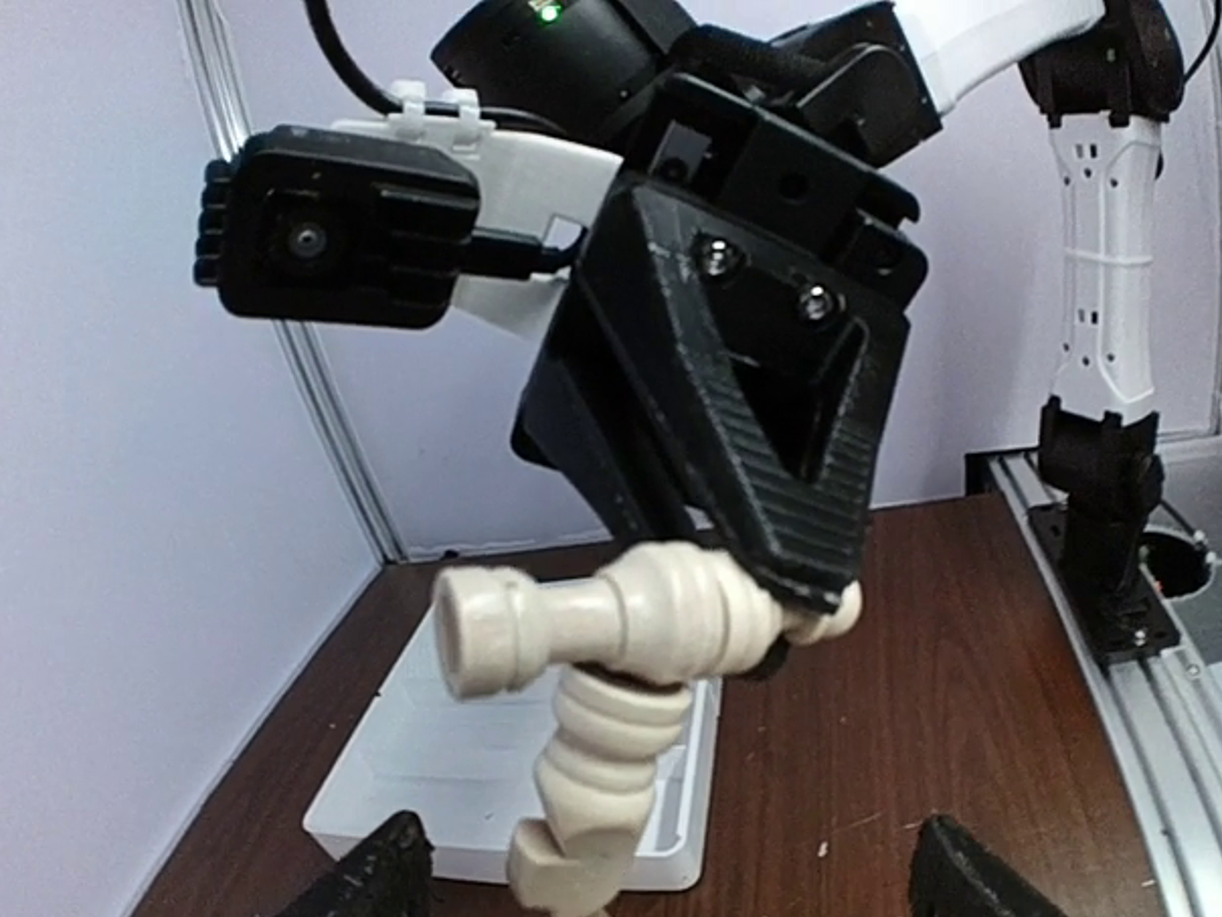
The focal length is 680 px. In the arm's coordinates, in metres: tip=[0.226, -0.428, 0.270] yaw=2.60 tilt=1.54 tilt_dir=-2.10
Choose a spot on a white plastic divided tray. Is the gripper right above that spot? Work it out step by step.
White plastic divided tray: at (452, 762)
Going straight down, the gripper lands at: (673, 857)
Offset right in the image ≈ -0.230 m
Offset up in the image ≈ 0.272 m
Image right, in the arm's axes = (cos(yaw), sin(yaw)) = (cos(2.60), sin(2.60)) = (-0.857, 0.516)
Image up, in the arm's axes = (-sin(yaw), cos(yaw)) = (-0.516, -0.857)
Move = offset right × image right + offset up × image up = -0.230 × (-0.857, 0.516) + 0.272 × (-0.516, -0.857) = (0.057, -0.352) m
New position = tip + move = (0.226, -0.428) + (0.057, -0.352) = (0.283, -0.780) m
Distance to move = √(0.057² + (-0.352)²) = 0.357 m
Lined up (within 0.02 m)? 0.357 ≥ 0.02, so no
